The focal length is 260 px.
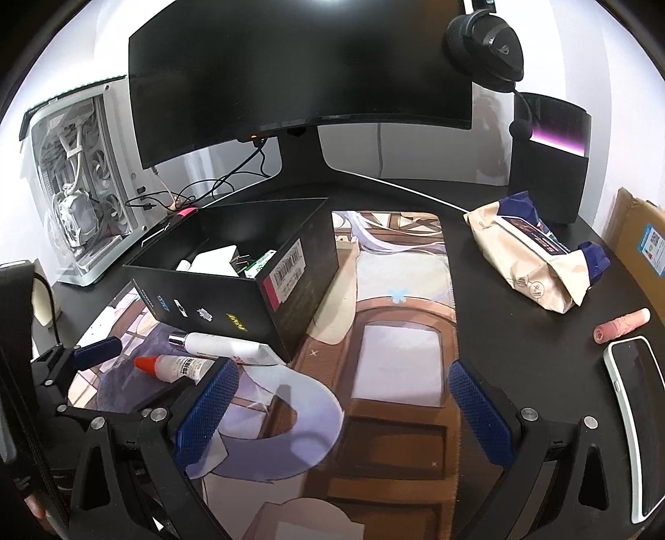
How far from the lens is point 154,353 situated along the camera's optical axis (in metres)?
0.183

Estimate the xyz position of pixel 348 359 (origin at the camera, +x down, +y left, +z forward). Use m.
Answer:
(0.048, -0.003, 0.168)

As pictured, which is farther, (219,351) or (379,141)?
(379,141)

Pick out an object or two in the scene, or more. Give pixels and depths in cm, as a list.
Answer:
- paper-wrapped packet [532, 258]: 19.1 cm

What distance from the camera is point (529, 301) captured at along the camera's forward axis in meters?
0.187

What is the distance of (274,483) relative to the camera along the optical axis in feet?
0.344

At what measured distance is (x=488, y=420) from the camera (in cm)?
6.8

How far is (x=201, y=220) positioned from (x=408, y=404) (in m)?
0.285

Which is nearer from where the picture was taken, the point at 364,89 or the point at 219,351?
the point at 219,351

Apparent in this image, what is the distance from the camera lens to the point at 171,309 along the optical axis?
0.601 ft

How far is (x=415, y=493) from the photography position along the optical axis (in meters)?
0.094

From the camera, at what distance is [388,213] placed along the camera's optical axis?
1.124 feet

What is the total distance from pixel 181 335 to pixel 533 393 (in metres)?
0.268

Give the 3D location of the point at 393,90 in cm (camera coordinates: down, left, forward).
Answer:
(-24.6, -6.1, 24.0)

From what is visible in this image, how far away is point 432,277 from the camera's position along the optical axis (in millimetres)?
225

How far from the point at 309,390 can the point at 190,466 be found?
97 millimetres

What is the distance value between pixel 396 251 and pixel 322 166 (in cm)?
31.0

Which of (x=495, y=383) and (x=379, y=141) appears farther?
(x=379, y=141)
